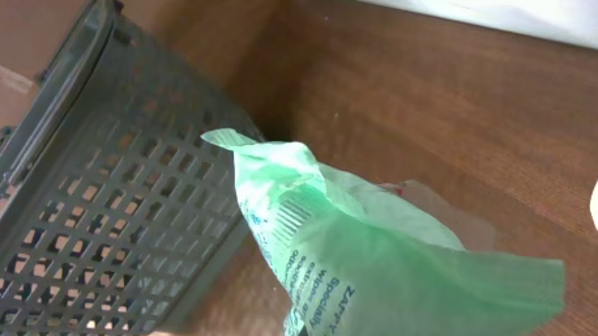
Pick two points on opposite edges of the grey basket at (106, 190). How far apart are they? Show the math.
True span ≈ 32.0 cm
Edges: (2, 144), (210, 279)
Apparent span = √((210 - 2)² + (279 - 144)²) = 248 px
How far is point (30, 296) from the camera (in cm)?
47.6
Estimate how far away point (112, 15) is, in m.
0.43
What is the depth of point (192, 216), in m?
0.54
